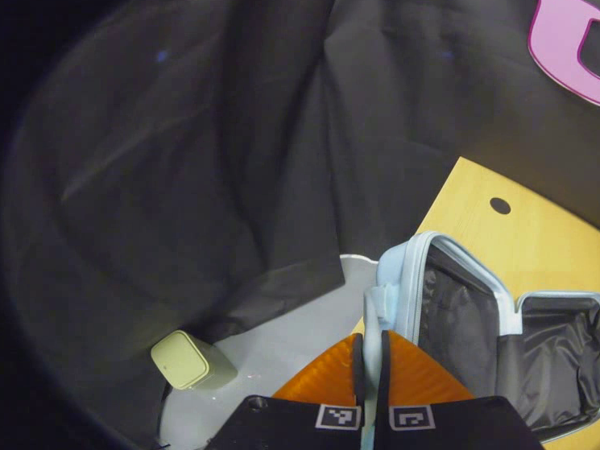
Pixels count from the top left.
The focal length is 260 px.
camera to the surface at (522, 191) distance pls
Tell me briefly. Maybe 43.9 centimeters.
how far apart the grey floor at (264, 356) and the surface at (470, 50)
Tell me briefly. The distance is about 131.6 centimeters.
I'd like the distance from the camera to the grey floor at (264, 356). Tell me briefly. That's 97.4 centimeters.
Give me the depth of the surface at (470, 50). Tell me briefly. Depth: 31.1 centimeters.
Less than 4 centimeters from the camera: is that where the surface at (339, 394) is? No.
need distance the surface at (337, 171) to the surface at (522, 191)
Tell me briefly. I'd say 56.6 centimeters.
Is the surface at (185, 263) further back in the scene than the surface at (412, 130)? Yes.
